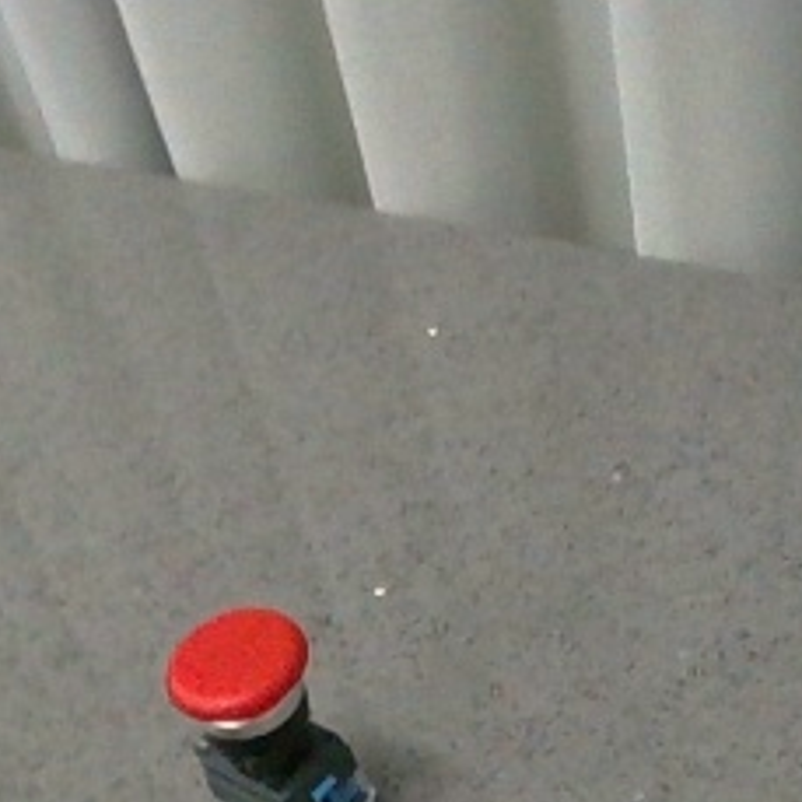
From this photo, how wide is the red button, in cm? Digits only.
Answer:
3.5
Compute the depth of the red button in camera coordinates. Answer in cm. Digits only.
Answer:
35.4
